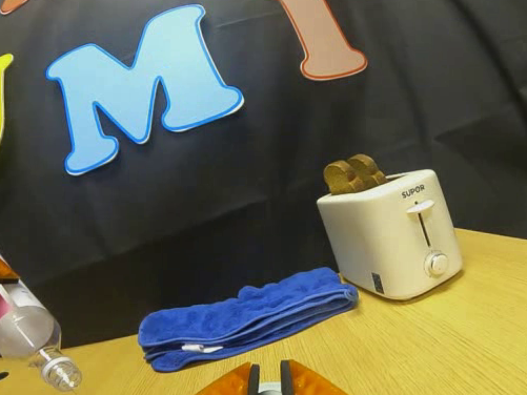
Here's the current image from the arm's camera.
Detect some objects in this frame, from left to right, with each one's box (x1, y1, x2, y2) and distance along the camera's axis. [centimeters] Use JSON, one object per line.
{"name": "blue letter M", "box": [46, 4, 244, 175], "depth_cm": 59.2}
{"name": "blue towel", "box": [138, 267, 358, 372], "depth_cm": 44.0}
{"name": "white toaster", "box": [317, 169, 462, 300], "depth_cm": 38.0}

